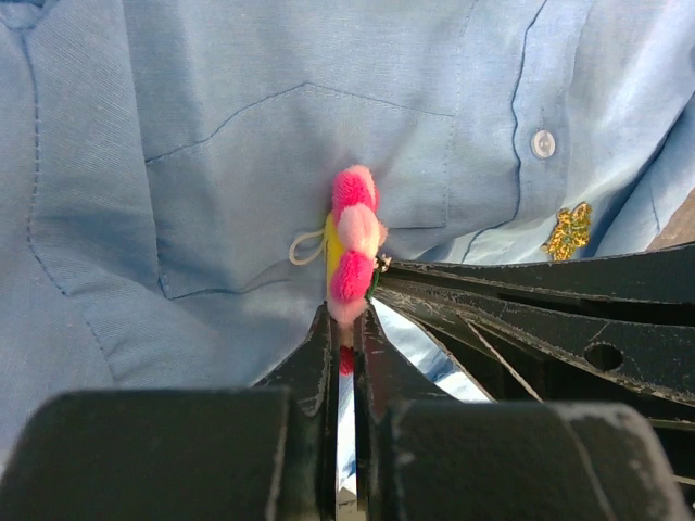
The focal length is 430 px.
If y increases upward from the bottom of the image, is the y of the white button near [543, 143] minus the y of the dull gold emblem negative or positive?
(A) negative
(B) positive
Answer: (B) positive
With respect to the dull gold emblem, does a rightward slide of the gripper in the camera image move it toward it or away from it?
(A) away from it
(B) toward it
Answer: (B) toward it
